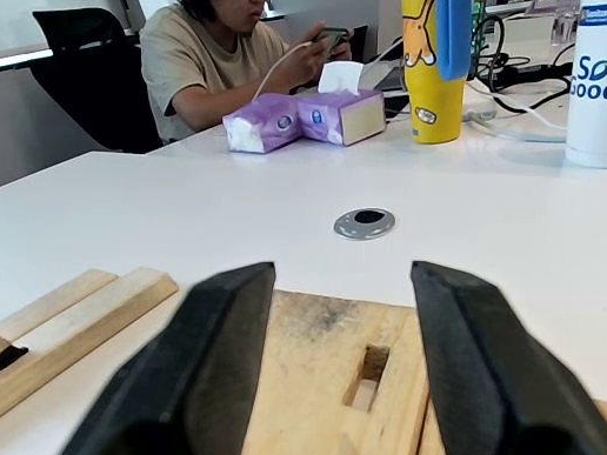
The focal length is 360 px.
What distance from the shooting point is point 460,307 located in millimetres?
67

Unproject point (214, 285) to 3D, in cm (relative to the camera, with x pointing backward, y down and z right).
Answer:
(-7.9, 1.3, -1.9)

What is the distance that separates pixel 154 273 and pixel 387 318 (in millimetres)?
197

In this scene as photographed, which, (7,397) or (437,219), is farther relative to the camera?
(437,219)

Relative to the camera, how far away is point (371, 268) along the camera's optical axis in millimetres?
269

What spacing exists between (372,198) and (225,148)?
0.399 metres

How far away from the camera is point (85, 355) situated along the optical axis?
0.812 feet

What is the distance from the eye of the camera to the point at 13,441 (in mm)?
197

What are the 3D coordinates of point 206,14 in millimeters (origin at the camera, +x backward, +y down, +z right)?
(-1033, -562, -255)

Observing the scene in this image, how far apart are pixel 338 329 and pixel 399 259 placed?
4.21 inches

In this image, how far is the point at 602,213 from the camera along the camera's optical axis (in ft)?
0.890

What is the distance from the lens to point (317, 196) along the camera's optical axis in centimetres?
41.5

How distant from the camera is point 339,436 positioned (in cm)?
13.5

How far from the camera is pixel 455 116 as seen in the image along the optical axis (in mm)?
487

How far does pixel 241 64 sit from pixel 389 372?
1.158 m

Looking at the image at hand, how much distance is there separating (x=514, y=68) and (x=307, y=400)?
31.37 inches

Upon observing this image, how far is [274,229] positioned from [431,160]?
8.93 inches

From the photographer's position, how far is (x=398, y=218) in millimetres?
334

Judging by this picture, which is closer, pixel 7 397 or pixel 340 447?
pixel 340 447

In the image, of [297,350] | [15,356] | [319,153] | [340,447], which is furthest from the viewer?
[319,153]

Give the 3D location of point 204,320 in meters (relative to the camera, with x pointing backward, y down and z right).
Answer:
(-0.069, 0.018, -0.019)

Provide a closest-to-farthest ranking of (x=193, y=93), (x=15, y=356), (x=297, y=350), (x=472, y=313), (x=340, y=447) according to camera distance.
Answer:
1. (x=472, y=313)
2. (x=340, y=447)
3. (x=297, y=350)
4. (x=15, y=356)
5. (x=193, y=93)

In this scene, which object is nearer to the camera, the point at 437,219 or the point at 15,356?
the point at 15,356
